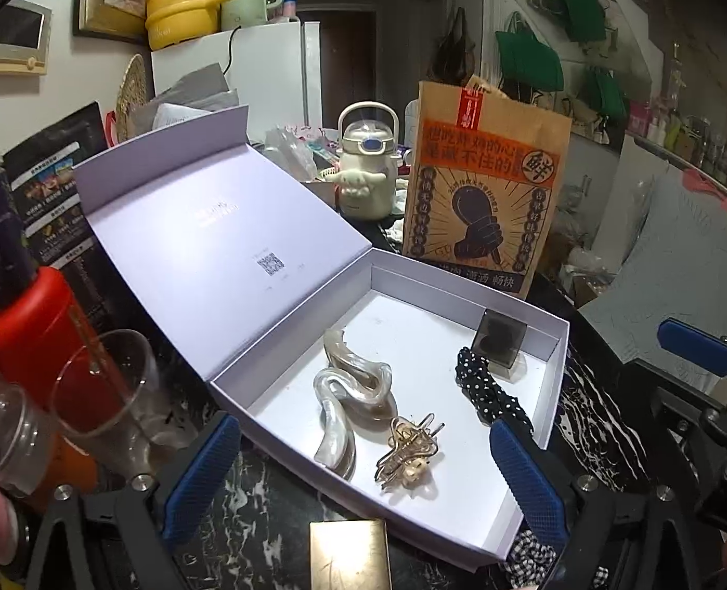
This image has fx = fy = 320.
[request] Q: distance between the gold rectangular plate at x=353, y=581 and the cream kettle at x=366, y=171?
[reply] 476 millimeters
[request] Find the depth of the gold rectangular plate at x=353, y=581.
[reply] 117 millimeters
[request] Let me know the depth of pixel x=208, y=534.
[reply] 158 millimeters
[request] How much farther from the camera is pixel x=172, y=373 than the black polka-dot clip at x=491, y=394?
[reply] 41 millimeters
